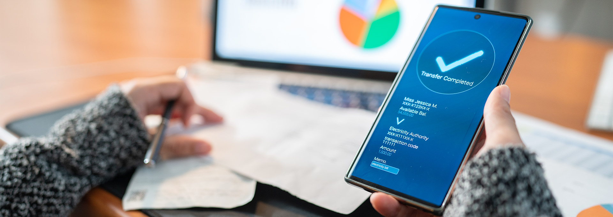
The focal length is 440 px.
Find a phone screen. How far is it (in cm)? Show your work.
Position in the image: (437, 104)
Edge pixels: (388, 189), (491, 14)
Apparent size = sqrt((491 - 388)^2 + (189 - 14)^2) = 203 px
Actual size: about 15.8 cm
Distance from the camera = focal length * actual size / apparent size = 440 * 15.8 / 203 = 34.2 cm
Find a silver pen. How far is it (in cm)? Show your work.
Position in the image: (162, 127)
Edge pixels: (147, 166), (184, 67)
Apparent size = sqrt((184 - 147)^2 + (166 - 67)^2) = 106 px
Actual size: about 10.4 cm
Distance from the camera = focal length * actual size / apparent size = 440 * 10.4 / 106 = 43.2 cm
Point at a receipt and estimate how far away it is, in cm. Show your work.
Position in the image: (285, 140)
Edge pixels: (188, 84), (368, 193)
Apparent size = sqrt((368 - 188)^2 + (193 - 84)^2) = 210 px
Actual size: about 22.3 cm
Distance from the camera = focal length * actual size / apparent size = 440 * 22.3 / 210 = 46.7 cm
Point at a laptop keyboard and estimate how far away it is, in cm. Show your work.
Position in the image: (337, 96)
Edge pixels: (279, 88), (382, 102)
Apparent size = sqrt((382 - 279)^2 + (102 - 88)^2) = 104 px
Actual size: about 13.7 cm
Distance from the camera = focal length * actual size / apparent size = 440 * 13.7 / 104 = 58.0 cm
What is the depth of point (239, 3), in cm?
57.0
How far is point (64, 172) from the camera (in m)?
0.37
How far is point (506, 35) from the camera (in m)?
0.34
